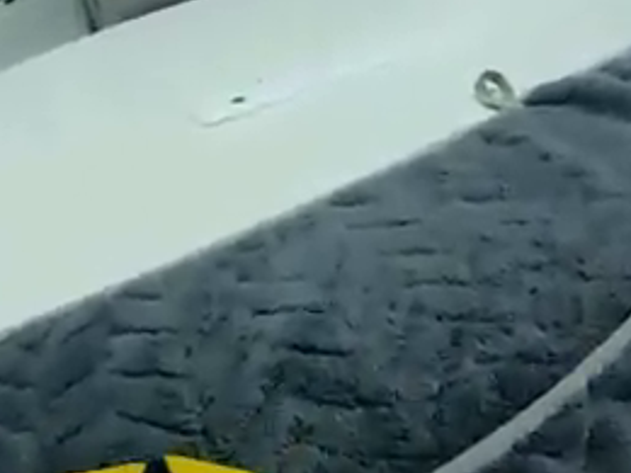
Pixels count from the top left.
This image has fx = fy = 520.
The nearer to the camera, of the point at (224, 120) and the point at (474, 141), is the point at (474, 141).
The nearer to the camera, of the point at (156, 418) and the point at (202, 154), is the point at (156, 418).
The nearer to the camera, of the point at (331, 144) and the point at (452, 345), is the point at (452, 345).
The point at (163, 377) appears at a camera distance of 14 centimeters.
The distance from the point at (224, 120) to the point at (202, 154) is 5 centimeters.
